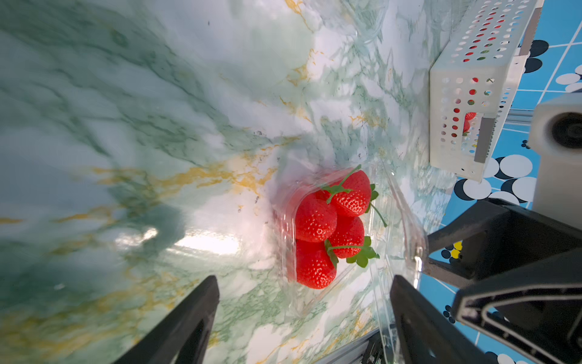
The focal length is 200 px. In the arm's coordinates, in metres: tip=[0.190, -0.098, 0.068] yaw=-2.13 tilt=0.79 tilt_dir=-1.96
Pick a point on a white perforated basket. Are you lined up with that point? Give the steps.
White perforated basket: pixel (466, 79)
Spot straight below the gripper: (238, 231)
Gap right in the picture ≈ 0.296 m
Gap up in the picture ≈ 0.094 m
Picture right, in the arm's axes = (cos(yaw), sin(yaw)) = (cos(-2.13), sin(-2.13)) = (-0.531, -0.848)
Picture up, in the arm's axes = (-sin(yaw), cos(yaw)) = (0.848, -0.531)
Move = gap right × picture right + gap up × picture up = 0.296 × (-0.531, -0.848) + 0.094 × (0.848, -0.531) = (-0.077, -0.301) m
Goal = tip + move = (0.190, -0.098) + (-0.077, -0.301) = (0.113, -0.399) m
Length of the move = √((-0.077)² + (-0.301)²) = 0.311 m
Lined up (within 0.02 m)? 0.311 ≥ 0.02, so no
